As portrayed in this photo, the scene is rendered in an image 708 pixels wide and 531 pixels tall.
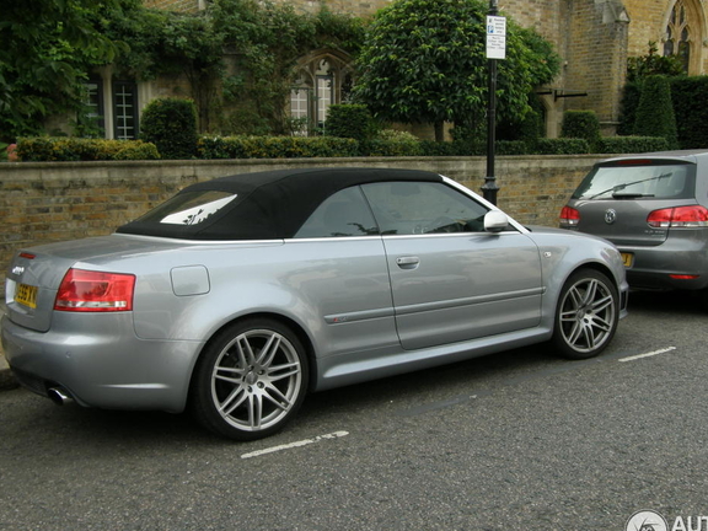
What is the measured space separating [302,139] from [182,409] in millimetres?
7365

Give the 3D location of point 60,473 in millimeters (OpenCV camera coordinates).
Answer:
(-1562, 1110, 3801)

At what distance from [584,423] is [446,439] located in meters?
0.90

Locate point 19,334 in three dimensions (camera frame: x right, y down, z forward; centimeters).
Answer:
(-194, 40, 413)

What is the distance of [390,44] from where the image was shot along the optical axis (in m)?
13.7

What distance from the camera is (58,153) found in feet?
29.1

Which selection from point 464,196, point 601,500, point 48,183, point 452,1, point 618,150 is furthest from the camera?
point 618,150

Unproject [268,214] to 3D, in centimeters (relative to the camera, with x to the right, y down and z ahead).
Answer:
(-54, -32, 451)

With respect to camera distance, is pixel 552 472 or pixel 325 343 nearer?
pixel 552 472

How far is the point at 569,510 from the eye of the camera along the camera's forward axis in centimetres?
332

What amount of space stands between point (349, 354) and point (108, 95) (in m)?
12.6

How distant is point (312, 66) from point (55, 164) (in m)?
10.2

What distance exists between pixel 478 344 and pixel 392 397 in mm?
742

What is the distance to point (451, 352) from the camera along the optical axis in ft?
16.5

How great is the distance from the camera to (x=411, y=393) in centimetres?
509

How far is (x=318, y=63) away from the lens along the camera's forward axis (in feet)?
57.7

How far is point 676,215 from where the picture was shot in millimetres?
7245

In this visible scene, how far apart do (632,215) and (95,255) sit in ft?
18.3

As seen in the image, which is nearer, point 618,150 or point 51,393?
point 51,393

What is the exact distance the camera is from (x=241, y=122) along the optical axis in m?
15.9

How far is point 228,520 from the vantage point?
3246 millimetres

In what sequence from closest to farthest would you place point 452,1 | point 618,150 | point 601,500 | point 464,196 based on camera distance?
point 601,500 → point 464,196 → point 452,1 → point 618,150

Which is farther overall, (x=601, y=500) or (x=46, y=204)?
(x=46, y=204)
